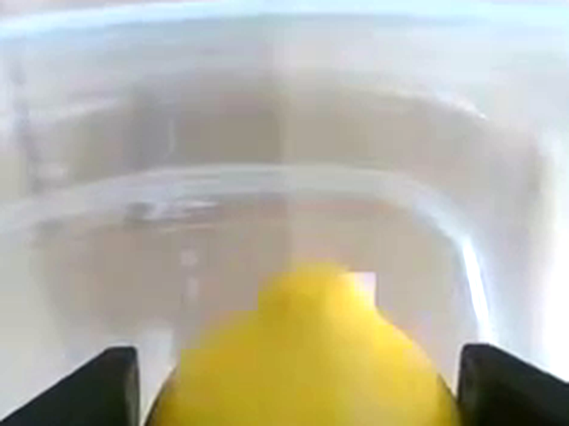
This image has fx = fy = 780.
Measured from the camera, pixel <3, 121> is 12.5 cm away.
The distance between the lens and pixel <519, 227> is 13.6 cm.
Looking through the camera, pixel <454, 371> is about 14.1 cm away.
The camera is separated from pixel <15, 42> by 12.1 cm.
